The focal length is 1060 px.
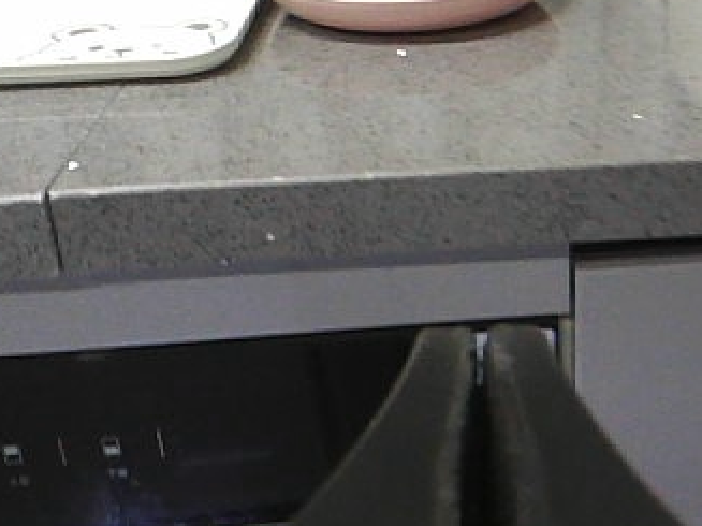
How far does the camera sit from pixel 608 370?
52.5 cm

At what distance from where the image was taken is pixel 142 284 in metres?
0.511

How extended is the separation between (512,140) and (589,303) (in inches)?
3.45

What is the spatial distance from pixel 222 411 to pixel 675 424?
22.7 centimetres

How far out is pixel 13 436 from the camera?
21.87 inches

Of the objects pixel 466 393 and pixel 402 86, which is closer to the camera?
pixel 466 393

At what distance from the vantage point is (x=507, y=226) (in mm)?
477

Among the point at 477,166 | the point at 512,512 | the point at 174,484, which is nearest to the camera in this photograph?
the point at 512,512

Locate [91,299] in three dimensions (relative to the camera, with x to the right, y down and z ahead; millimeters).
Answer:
(-118, 16, 516)

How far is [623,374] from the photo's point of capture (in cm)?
52.5

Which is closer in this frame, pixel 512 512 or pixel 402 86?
pixel 512 512

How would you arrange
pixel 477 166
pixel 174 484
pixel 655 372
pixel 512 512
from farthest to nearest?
1. pixel 174 484
2. pixel 655 372
3. pixel 477 166
4. pixel 512 512

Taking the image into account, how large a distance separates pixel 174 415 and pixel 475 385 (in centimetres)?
45.8

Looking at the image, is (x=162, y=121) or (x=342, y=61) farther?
(x=342, y=61)

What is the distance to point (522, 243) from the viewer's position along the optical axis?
0.483 metres

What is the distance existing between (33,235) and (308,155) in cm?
12.1

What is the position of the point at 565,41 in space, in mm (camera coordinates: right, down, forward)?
(124, -128, 600)

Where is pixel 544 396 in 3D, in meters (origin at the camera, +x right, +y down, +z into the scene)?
(0.018, 0.013, 0.101)

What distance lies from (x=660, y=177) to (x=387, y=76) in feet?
0.570

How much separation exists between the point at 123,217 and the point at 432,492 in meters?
0.408

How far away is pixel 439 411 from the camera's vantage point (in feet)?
0.322

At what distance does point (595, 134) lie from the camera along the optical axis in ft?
1.589

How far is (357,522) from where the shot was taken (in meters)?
0.081
